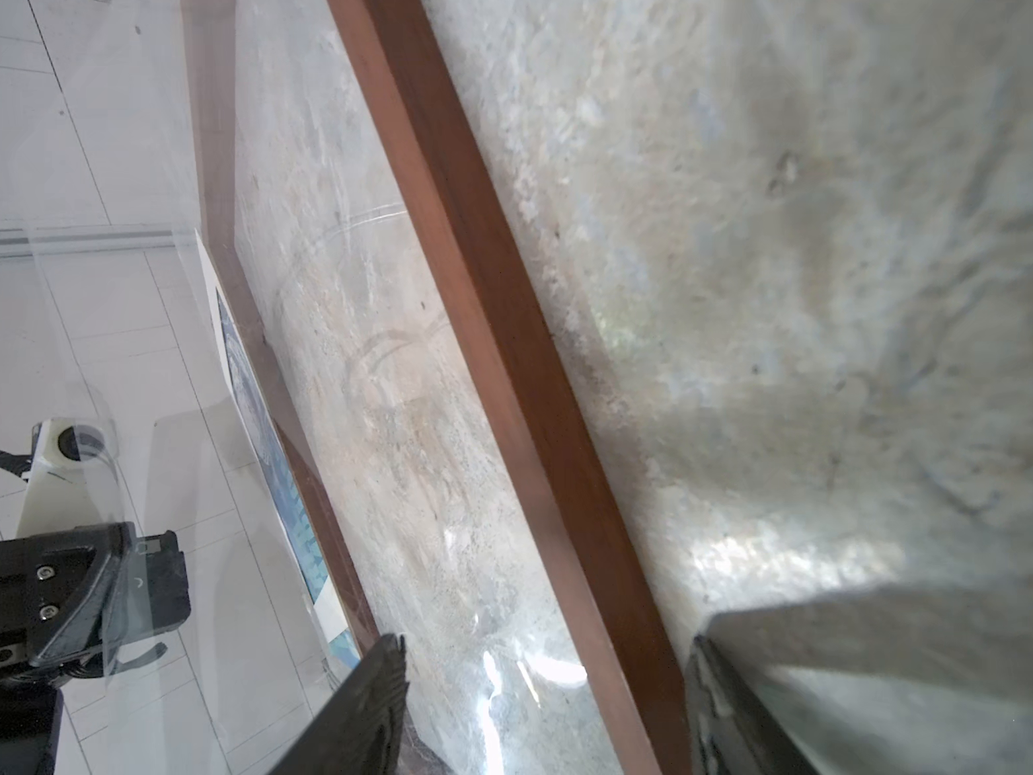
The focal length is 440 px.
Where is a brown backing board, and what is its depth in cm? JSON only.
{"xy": [381, 18], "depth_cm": 10.5}
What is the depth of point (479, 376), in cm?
11.3
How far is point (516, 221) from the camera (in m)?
0.103
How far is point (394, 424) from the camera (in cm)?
19.9
